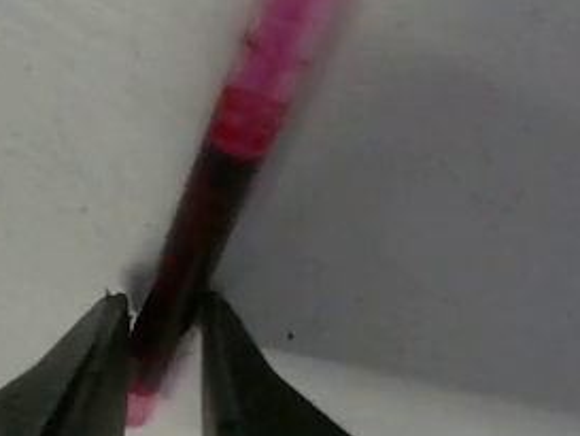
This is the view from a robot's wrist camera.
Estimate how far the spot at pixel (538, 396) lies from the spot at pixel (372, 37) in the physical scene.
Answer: 72 millimeters
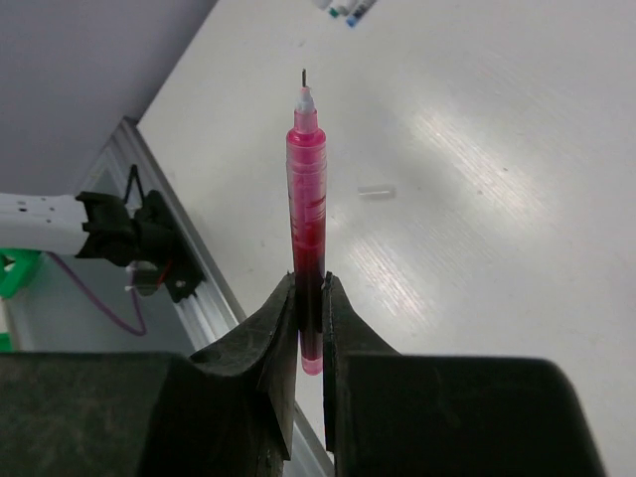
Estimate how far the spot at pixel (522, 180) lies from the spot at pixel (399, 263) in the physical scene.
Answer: 146 millimeters
